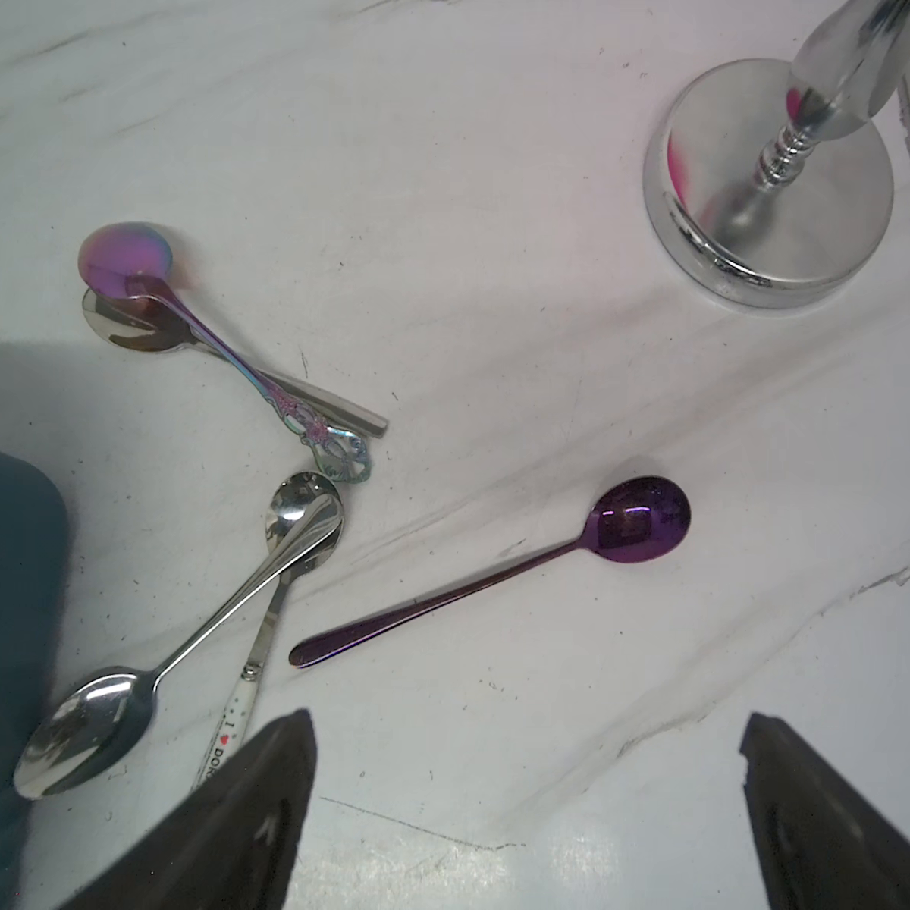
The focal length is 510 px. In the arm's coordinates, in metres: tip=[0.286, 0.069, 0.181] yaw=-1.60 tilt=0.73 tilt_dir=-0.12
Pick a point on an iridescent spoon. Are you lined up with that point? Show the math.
Iridescent spoon: at (125, 257)
Where the gripper would land if it went straight down: (505, 655)
Error right in the image ≈ -0.206 m
Error up in the image ≈ 0.188 m
Image right, in the arm's axes = (cos(yaw), sin(yaw)) = (cos(-1.60), sin(-1.60)) = (-0.029, -1.000)
Image up, in the arm's axes = (-sin(yaw), cos(yaw)) = (1.000, -0.029)
Move = error right × image right + error up × image up = -0.206 × (-0.029, -1.000) + 0.188 × (1.000, -0.029) = (0.194, 0.201) m
Target = tip + move = (0.286, 0.069) + (0.194, 0.201) = (0.480, 0.270) m
Distance to move = √(0.194² + 0.201²) = 0.279 m
Lined up (within 0.02 m)? 0.279 ≥ 0.02, so no
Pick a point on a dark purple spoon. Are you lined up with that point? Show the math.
Dark purple spoon: at (635, 525)
Where the gripper would land if it went straight down: (505, 655)
Error right in the image ≈ 0.063 m
Error up in the image ≈ 0.058 m
Image right, in the arm's axes = (cos(yaw), sin(yaw)) = (cos(-1.60), sin(-1.60)) = (-0.029, -1.000)
Image up, in the arm's axes = (-sin(yaw), cos(yaw)) = (1.000, -0.029)
Move = error right × image right + error up × image up = 0.063 × (-0.029, -1.000) + 0.058 × (1.000, -0.029) = (0.056, -0.065) m
Target = tip + move = (0.286, 0.069) + (0.056, -0.065) = (0.342, 0.004) m
Distance to move = √(0.056² + (-0.065)²) = 0.086 m
Lined up (within 0.02 m)? 0.086 ≥ 0.02, so no
